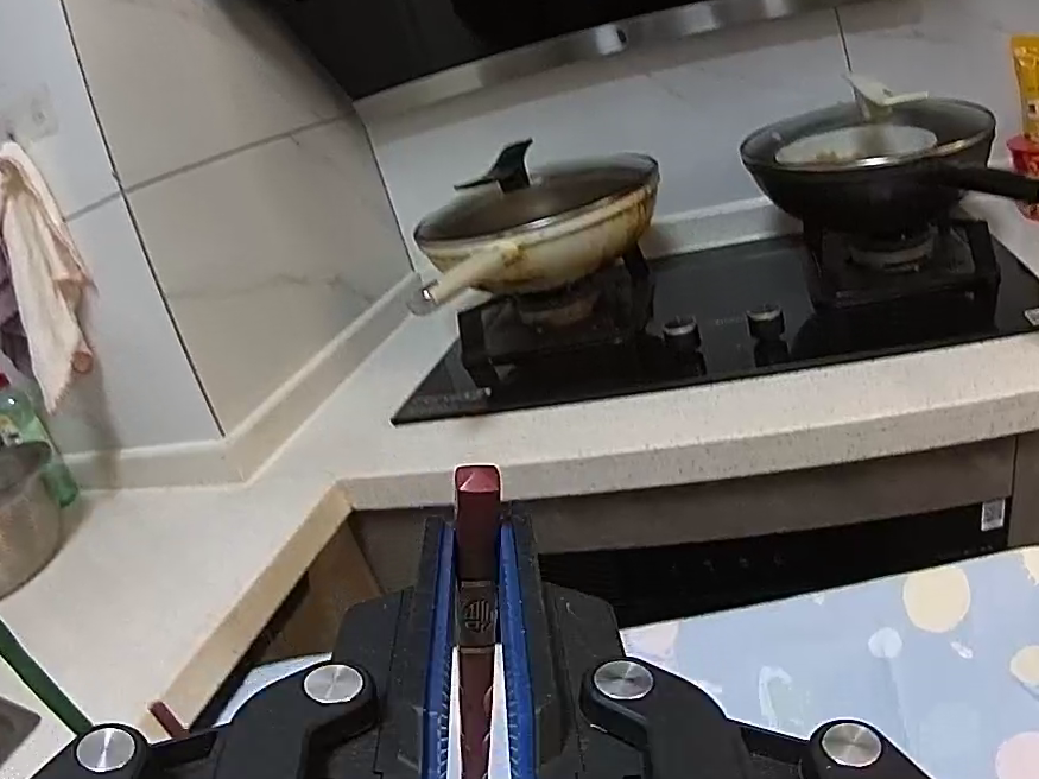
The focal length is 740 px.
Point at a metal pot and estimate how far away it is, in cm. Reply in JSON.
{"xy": [524, 232], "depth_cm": 80.3}
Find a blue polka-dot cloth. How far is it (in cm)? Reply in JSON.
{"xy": [999, 671], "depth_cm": 35.1}
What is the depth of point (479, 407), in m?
0.809
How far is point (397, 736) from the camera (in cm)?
7.4
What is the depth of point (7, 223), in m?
0.721
